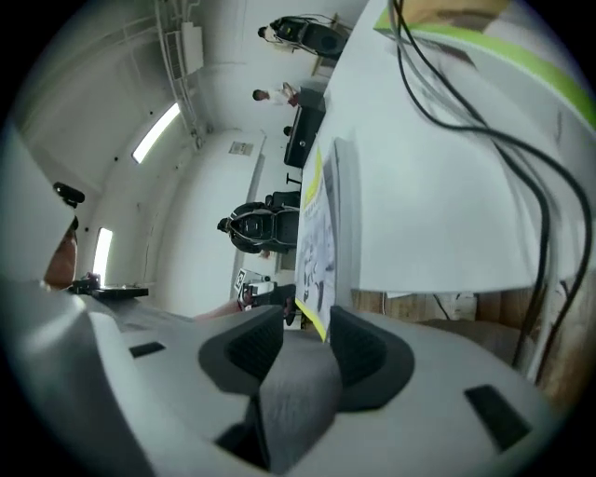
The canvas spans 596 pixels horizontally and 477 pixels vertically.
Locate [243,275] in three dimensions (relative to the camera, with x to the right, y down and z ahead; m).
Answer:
(-0.170, 0.105, 0.371)

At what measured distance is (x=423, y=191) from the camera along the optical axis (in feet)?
0.271

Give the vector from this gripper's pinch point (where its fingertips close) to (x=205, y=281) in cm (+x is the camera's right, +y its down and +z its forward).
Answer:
(-177.6, 74.2, 207.2)

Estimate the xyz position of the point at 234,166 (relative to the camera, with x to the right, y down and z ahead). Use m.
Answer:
(-1.589, -1.634, 2.811)

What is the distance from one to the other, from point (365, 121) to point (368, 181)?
0.326ft

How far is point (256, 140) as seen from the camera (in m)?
3.123

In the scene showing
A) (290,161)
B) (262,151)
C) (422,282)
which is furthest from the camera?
(262,151)

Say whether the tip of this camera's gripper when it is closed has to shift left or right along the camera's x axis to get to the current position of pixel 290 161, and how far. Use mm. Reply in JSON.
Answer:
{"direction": "left", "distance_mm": 45}

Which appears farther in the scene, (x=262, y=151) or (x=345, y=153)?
(x=262, y=151)

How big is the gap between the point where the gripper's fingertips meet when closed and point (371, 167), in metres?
0.166

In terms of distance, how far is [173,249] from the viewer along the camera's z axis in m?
2.111

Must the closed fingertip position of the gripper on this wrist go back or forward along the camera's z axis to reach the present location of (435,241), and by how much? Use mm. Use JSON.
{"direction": "back", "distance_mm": 35}

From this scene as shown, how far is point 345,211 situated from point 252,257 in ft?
8.683

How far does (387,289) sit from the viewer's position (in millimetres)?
108

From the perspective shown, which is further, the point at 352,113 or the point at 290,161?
the point at 290,161

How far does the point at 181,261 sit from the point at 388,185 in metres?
3.136

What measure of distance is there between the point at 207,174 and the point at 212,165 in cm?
27.7

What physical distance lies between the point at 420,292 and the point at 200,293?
297.2 cm

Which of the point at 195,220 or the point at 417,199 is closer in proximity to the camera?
the point at 417,199

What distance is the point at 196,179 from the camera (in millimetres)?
2512

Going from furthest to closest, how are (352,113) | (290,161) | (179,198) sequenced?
(179,198) > (290,161) > (352,113)

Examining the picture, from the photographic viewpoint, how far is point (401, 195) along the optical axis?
10.3 cm

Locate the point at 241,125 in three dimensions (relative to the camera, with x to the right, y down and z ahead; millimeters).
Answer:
(-1604, -2903, 2875)

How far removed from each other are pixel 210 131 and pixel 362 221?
15.291 ft

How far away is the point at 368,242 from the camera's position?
141 mm

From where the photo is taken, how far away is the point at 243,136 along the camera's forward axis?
3.048m

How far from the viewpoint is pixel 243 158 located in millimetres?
2913
